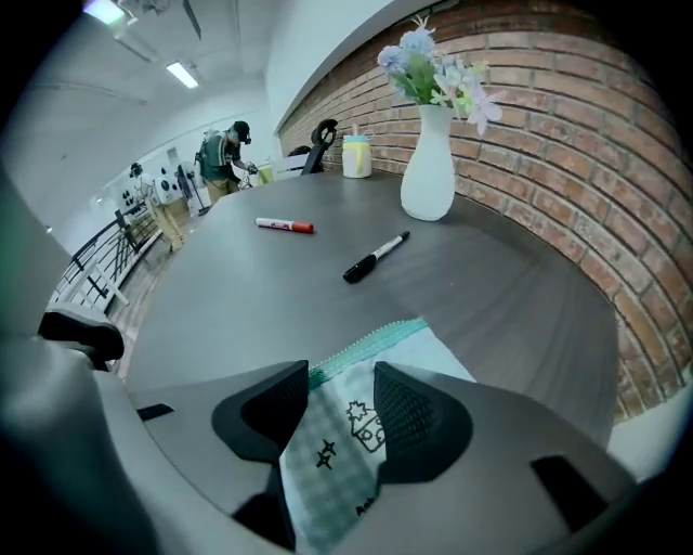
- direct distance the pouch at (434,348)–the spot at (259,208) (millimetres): 519
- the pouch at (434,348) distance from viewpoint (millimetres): 111
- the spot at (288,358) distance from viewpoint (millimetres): 128
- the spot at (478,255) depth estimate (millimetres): 207
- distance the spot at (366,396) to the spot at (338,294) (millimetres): 101
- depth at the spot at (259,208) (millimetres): 426
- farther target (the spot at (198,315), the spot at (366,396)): spot at (198,315)
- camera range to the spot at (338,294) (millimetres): 175
